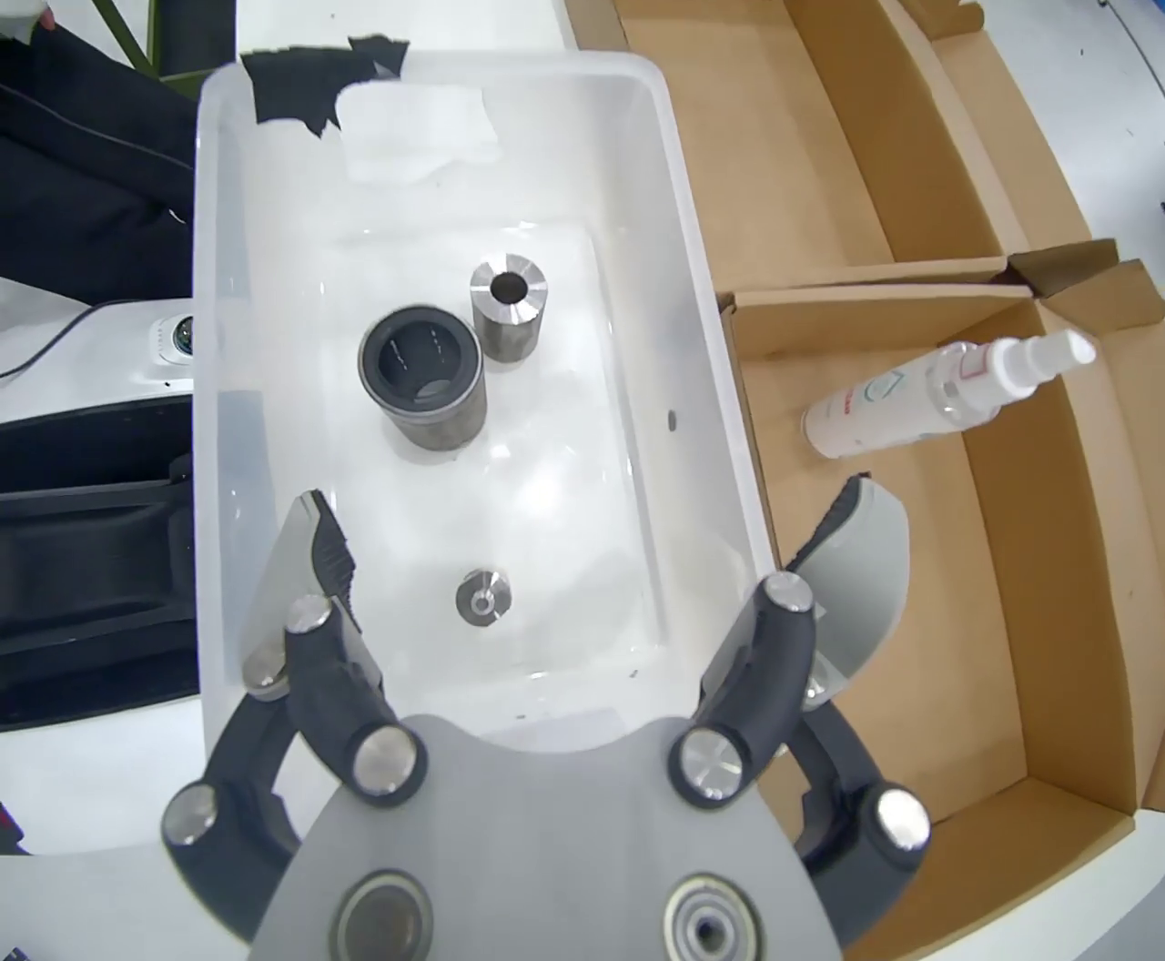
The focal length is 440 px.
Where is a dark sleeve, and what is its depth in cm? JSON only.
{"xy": [421, 374], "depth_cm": 22.2}
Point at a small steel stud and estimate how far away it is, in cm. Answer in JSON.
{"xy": [484, 596], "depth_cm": 19.5}
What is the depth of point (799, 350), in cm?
27.7
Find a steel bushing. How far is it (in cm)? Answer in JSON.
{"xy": [508, 309], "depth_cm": 21.1}
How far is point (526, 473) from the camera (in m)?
0.251
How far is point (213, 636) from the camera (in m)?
0.132
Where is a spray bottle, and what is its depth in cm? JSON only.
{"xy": [920, 400], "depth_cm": 19.5}
